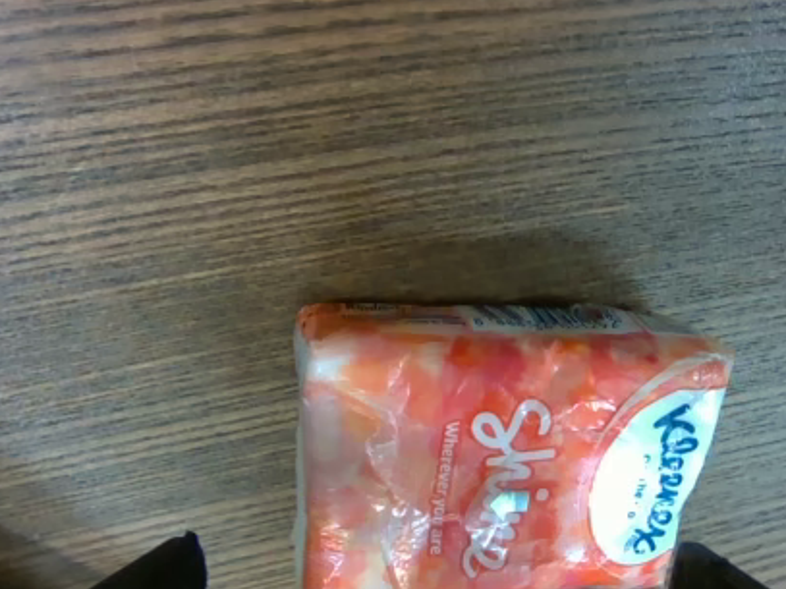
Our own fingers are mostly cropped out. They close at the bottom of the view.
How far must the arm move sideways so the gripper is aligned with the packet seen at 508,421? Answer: Laterally, the packet seen at 508,421 lies away from the gripper tips by 1.2 centimetres right.
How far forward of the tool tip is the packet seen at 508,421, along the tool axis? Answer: Projected onto the approach axis, the distance from the fingertips to the packet seen at 508,421 comes to 1.6 centimetres.
